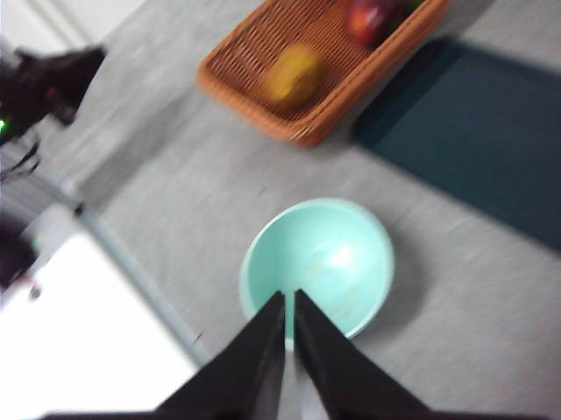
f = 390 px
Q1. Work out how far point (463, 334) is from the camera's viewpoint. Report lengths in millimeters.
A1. Around 305 mm.

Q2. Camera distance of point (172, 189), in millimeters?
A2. 475 mm, roughly.

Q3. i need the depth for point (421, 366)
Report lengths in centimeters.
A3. Depth: 30.4 cm.

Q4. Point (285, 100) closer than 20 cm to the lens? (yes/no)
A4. No.

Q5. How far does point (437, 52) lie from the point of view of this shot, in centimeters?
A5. About 44.0 cm.

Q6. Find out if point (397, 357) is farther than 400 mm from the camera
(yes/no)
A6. No.

